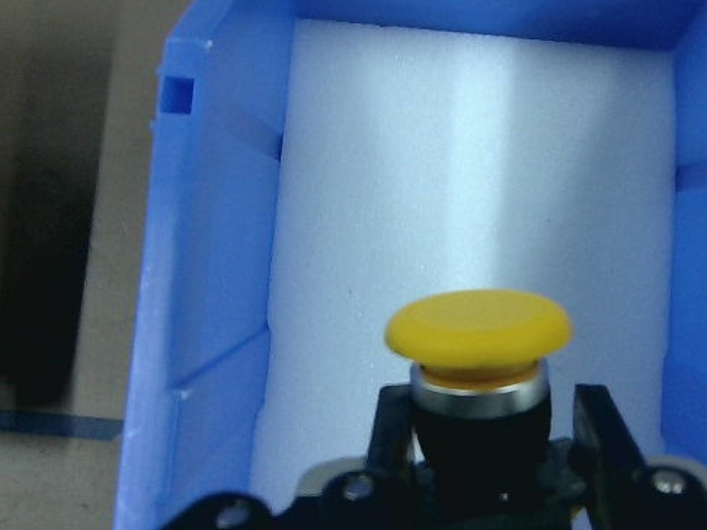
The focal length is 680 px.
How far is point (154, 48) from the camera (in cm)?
32.7
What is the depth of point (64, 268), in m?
0.317
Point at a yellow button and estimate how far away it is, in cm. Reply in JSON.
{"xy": [493, 332], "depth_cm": 14.0}
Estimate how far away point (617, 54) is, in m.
0.308
